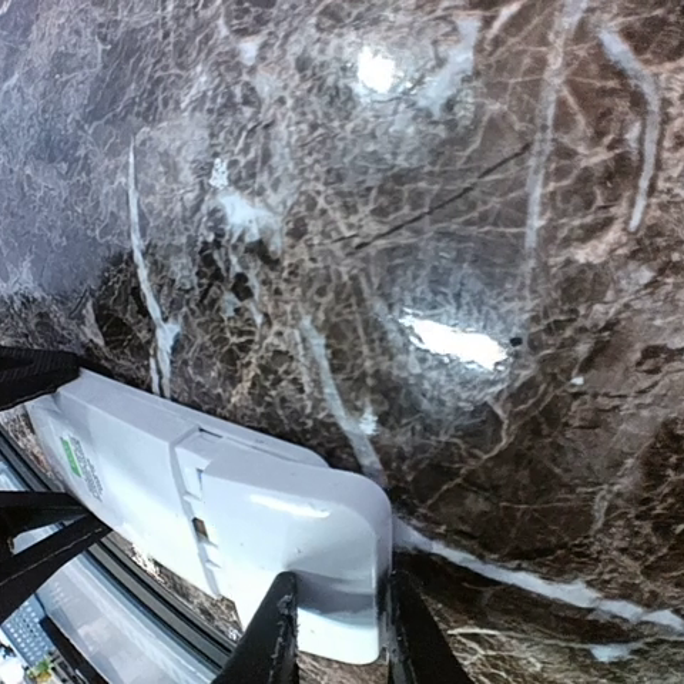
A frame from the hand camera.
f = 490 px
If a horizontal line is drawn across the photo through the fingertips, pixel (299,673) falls below it.
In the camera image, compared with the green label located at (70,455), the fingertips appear lower.
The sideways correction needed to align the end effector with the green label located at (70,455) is 9 centimetres to the left.
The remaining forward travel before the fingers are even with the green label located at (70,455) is 5 centimetres.
